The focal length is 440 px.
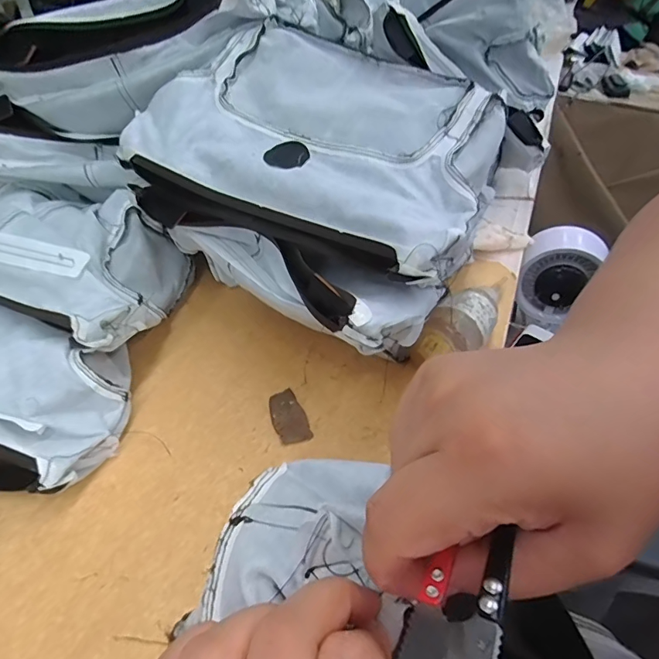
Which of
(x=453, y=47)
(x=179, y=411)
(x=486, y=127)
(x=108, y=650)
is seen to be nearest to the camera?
(x=108, y=650)

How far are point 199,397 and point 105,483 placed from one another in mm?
103

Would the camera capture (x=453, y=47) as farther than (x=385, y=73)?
Yes

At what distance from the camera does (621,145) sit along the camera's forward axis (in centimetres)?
112.3

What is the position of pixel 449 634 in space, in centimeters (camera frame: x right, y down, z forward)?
(3.1, 7.8, 11.3)

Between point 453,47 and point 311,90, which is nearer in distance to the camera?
point 311,90

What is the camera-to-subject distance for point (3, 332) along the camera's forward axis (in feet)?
1.179

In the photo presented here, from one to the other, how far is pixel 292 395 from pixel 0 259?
29.4 cm

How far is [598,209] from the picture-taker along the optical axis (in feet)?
3.879

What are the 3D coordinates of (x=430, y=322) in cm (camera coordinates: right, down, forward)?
(9.3, -0.6, 40.7)

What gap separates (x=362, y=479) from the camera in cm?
19.7

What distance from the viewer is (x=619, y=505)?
4.62 inches

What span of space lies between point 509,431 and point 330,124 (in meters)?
0.346

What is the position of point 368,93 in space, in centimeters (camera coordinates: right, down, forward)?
(3.6, -21.4, 40.2)

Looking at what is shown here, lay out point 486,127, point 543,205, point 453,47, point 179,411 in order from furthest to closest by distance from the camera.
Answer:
point 543,205
point 453,47
point 179,411
point 486,127

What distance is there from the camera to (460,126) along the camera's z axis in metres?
0.365

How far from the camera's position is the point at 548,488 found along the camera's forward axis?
0.111 m

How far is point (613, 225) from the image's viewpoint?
3.896 ft

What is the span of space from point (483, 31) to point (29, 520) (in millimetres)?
776

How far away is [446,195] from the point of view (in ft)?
1.115

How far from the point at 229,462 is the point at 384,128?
313mm

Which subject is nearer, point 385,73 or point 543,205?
point 385,73
